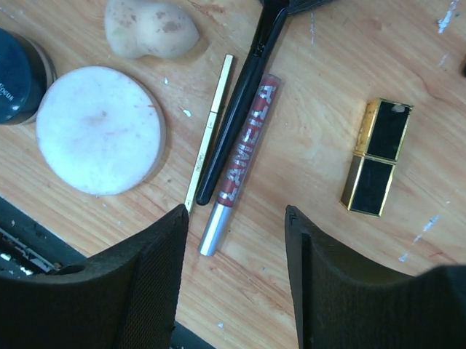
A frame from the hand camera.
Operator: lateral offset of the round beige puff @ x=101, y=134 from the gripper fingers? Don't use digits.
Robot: left: ten centimetres
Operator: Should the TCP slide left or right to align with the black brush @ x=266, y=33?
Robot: right
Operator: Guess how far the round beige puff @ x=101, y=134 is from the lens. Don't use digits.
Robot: twenty-one centimetres
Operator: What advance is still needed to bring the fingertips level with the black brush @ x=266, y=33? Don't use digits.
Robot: twelve centimetres
